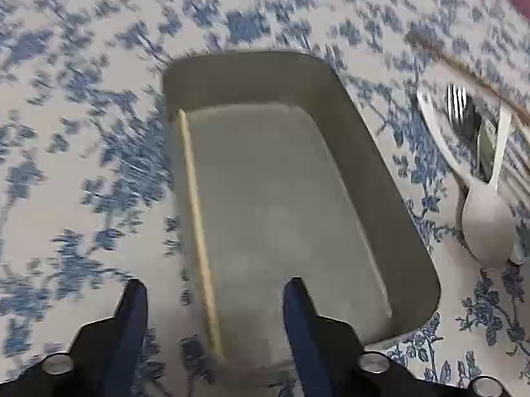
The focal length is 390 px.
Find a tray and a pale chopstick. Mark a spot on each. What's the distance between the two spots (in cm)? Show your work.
Tray: at (282, 179), depth ≈ 27.1 cm
Pale chopstick: at (183, 121), depth ≈ 29.3 cm
Gap in the image plane ≈ 8.3 cm
Depth gap = 29.3 − 27.1 = 2.2 cm
Total distance = √(gap in the image plane² + depth gap²) = √(8.3² + 2.2²) = 8.6 cm
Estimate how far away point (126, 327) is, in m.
0.095
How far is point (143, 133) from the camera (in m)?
0.291
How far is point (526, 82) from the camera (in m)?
0.386
